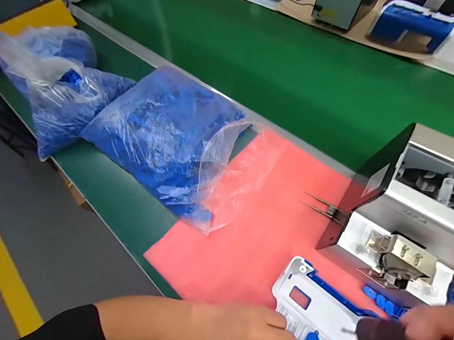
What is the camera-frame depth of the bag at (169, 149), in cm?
40.1
